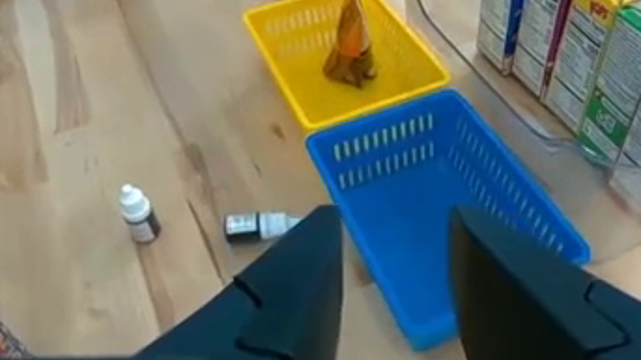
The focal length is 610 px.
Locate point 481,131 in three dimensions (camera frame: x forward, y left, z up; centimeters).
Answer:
(39.0, -10.5, 3.2)

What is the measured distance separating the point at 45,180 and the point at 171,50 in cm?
16.5

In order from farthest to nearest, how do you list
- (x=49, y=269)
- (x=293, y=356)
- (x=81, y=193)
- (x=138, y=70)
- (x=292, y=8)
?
(x=138, y=70), (x=292, y=8), (x=81, y=193), (x=49, y=269), (x=293, y=356)

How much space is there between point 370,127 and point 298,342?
34.5cm

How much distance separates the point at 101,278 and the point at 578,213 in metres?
0.320

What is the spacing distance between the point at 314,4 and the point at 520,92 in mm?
185

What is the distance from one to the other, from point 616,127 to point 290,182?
0.744 ft

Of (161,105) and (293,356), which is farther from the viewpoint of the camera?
(161,105)

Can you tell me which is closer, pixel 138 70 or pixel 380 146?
pixel 380 146

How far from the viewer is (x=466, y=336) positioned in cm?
9.4

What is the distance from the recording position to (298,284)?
0.249 ft

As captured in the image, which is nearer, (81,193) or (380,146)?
(380,146)

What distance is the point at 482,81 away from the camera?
501 mm

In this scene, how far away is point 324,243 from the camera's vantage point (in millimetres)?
89

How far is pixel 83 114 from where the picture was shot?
50.9 centimetres

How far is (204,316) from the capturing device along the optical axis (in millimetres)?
69

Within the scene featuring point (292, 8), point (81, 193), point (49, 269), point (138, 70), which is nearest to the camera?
point (49, 269)

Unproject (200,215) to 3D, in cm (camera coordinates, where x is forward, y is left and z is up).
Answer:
(43.3, 8.3, -2.4)

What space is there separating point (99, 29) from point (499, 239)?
576 mm

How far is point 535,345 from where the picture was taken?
0.068 meters

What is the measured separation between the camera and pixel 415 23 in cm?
56.4

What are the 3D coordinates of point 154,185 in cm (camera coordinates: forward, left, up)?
(45.4, 12.2, -0.3)

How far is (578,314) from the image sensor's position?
6.5cm
